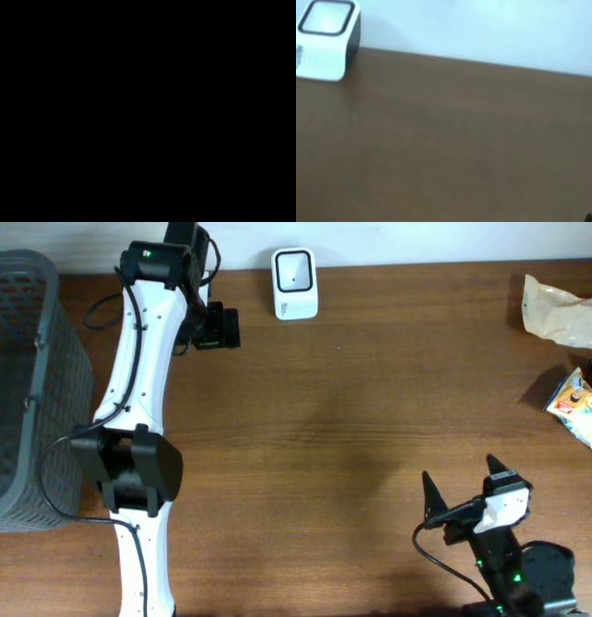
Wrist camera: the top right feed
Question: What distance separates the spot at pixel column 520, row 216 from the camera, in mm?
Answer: 385 mm.

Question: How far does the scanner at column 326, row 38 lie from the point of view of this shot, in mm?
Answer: 534 mm.

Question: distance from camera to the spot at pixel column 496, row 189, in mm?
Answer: 412 mm.

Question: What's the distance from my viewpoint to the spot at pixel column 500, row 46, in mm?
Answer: 644 mm.

